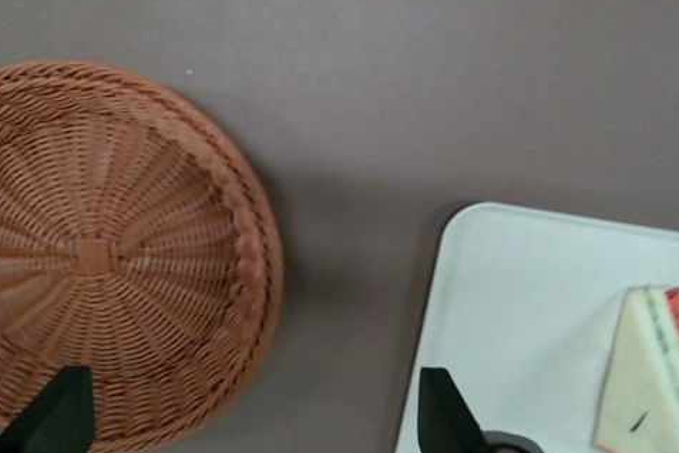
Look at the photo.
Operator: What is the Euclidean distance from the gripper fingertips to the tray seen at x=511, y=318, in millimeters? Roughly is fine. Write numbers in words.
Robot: three hundred thirty-five millimetres
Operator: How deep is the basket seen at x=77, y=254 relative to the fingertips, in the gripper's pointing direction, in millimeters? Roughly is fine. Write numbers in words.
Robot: two hundred sixty-four millimetres
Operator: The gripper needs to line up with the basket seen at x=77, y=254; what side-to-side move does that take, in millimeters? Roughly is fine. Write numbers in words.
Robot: left by one hundred sixty-one millimetres
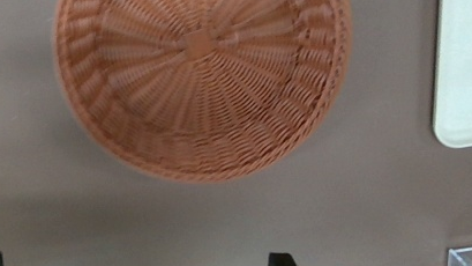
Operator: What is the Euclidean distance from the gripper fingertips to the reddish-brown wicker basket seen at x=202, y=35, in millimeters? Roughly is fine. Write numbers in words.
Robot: three hundred forty-three millimetres
